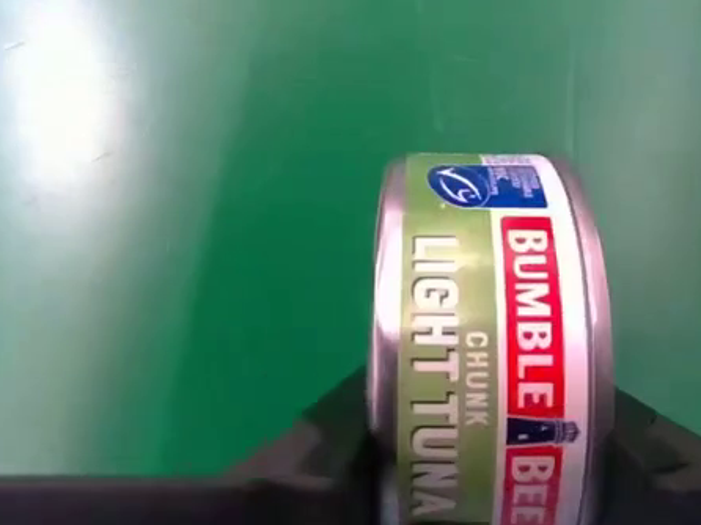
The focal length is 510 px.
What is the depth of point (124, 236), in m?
0.19
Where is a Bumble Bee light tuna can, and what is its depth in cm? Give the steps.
Position in the image: (489, 340)
Edges: (370, 359), (612, 359)
Span in the image = 612 - 370 = 242 px
True span ~ 3.5 cm
Depth = focal length * true span / span in the image = 510 * 3.5 / 242 = 7.4 cm
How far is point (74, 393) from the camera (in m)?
0.19
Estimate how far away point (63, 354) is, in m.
0.19
